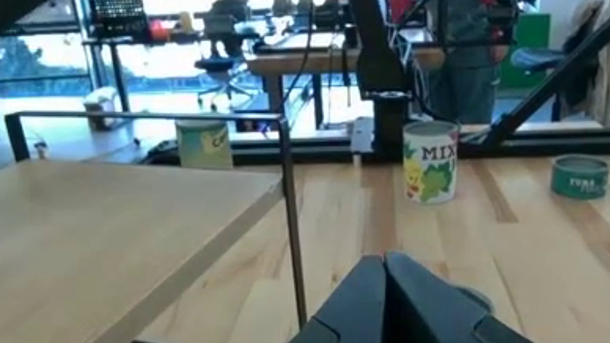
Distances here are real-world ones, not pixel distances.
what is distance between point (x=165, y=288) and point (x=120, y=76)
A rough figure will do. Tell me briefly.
approx 161 inches
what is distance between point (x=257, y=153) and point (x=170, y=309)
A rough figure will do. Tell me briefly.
approx 15 inches
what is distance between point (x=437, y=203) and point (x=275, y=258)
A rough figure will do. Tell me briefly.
approx 8 inches
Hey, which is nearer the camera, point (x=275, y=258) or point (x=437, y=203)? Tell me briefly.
Point (x=275, y=258), it seems.
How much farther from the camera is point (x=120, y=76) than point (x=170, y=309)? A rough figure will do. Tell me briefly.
Just about 140 inches.
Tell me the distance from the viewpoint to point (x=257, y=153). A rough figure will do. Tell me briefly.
30 inches.
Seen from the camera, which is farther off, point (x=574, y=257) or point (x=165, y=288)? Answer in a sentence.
Point (x=574, y=257) lies farther out.
